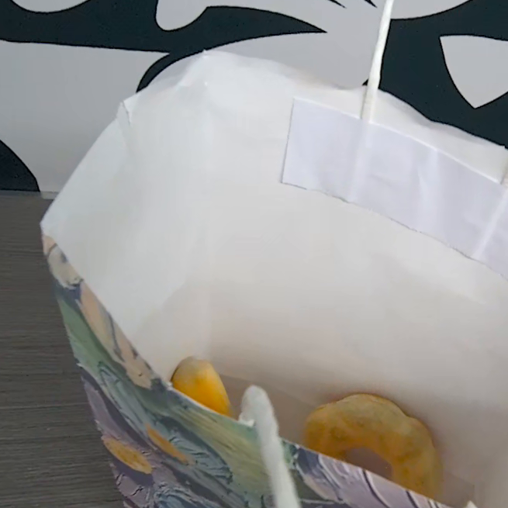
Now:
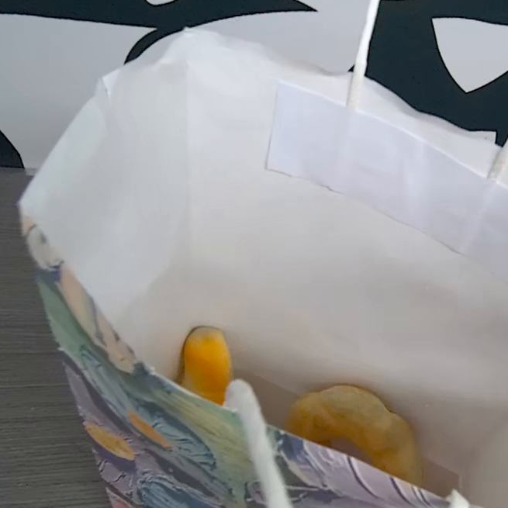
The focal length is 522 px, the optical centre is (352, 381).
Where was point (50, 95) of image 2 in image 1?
[63, 121]
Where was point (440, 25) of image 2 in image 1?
[447, 43]
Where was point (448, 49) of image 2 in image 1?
[456, 66]
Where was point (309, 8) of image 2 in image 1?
[318, 30]
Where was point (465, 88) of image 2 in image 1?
[473, 103]
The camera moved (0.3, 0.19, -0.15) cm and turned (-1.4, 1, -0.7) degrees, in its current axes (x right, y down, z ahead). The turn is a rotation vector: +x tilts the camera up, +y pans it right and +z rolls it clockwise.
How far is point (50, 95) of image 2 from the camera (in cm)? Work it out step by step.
Same point in image 1: (63, 121)
Lens distortion: small, but non-square pixels can throw off triangulation
Depth ≈ 47.8 cm
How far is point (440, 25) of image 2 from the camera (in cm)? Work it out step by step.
Same point in image 1: (447, 43)
Lens distortion: small, but non-square pixels can throw off triangulation
Depth ≈ 48.9 cm
